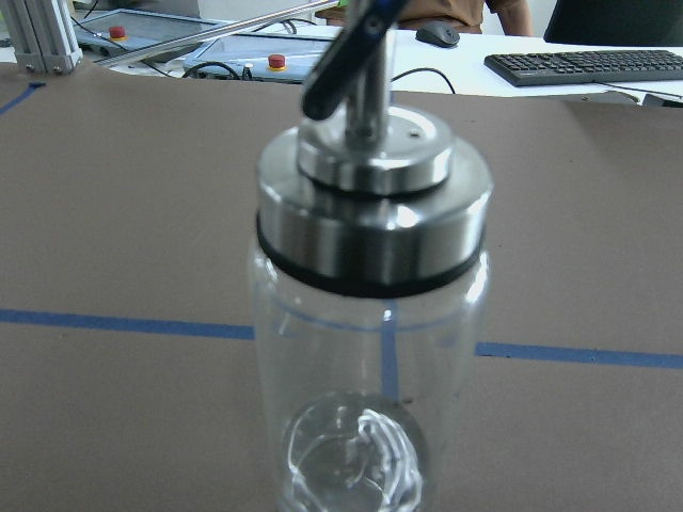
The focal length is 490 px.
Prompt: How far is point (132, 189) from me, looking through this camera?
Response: 39.9 centimetres

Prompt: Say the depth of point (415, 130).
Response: 10.7 centimetres

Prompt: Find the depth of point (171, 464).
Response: 22.1 centimetres

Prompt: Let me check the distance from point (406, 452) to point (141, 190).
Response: 31.2 centimetres

